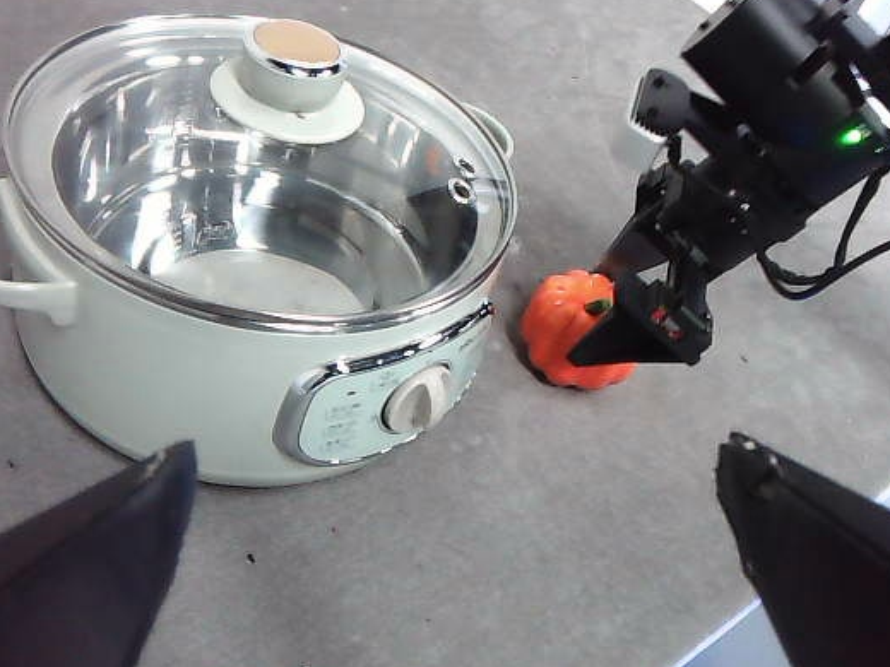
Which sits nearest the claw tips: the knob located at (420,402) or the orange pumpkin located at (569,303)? the knob
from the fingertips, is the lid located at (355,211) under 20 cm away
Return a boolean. false
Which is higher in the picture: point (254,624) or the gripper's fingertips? the gripper's fingertips
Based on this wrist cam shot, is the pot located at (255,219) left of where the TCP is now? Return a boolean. true
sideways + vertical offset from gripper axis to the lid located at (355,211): left by 6.7 cm; down by 4.4 cm
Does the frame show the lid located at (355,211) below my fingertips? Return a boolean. false
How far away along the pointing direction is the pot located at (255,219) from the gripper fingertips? 37.0 cm
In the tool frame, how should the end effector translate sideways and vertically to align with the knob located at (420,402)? left by 1.9 cm; down by 9.7 cm
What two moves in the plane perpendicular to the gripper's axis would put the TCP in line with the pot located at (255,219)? left by 13.1 cm; down by 5.1 cm
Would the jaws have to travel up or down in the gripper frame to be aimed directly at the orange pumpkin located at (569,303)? down
